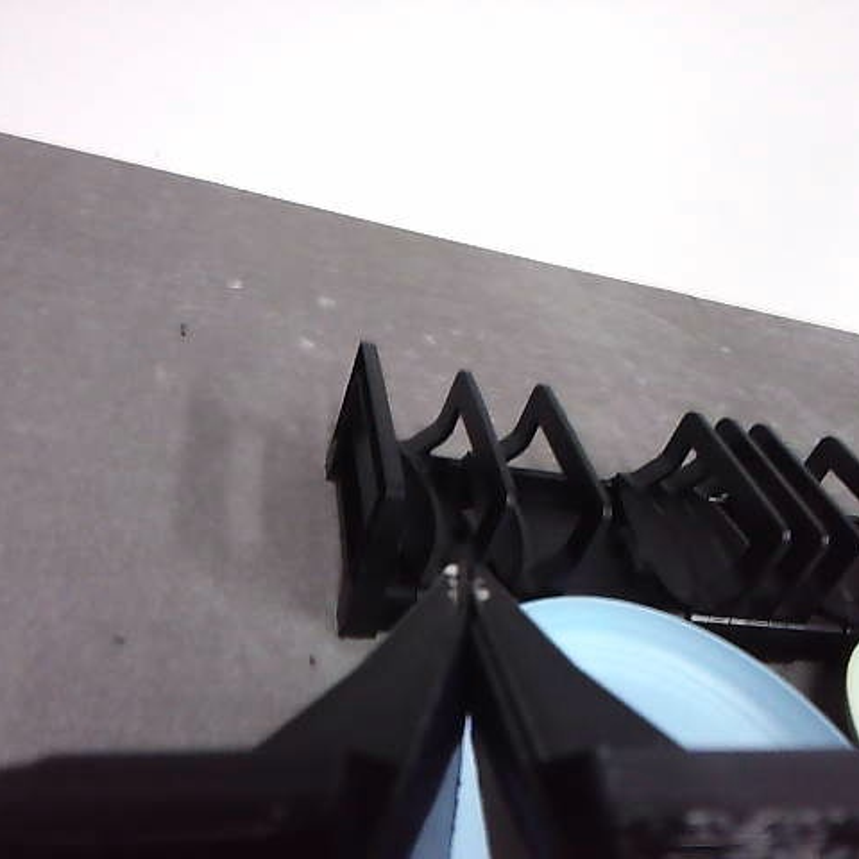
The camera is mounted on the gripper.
Along the gripper's pointing direction, how far is the fingertip plane from the blue plate at pixel <668, 671>?
210 millimeters
The blue plate at pixel <668, 671>: lateral and vertical shift needed to align the TCP?
Right by 93 millimeters; down by 167 millimeters
